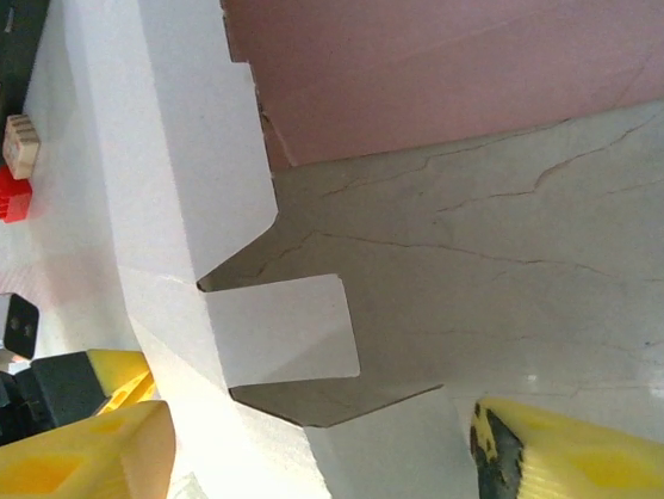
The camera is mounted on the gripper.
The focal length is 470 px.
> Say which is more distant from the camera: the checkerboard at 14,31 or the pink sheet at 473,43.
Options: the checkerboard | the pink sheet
the checkerboard
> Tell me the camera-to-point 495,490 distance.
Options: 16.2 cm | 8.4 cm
8.4 cm
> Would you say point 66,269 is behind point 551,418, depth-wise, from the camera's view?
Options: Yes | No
Yes
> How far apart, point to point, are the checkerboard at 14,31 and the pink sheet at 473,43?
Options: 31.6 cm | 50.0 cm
31.6 cm
